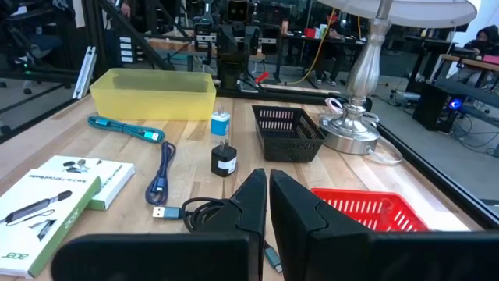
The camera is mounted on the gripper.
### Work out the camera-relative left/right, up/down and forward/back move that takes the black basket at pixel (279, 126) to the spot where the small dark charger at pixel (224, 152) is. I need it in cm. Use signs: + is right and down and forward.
(-10.5, +4.9, -17.5)

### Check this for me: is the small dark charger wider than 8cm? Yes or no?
No.

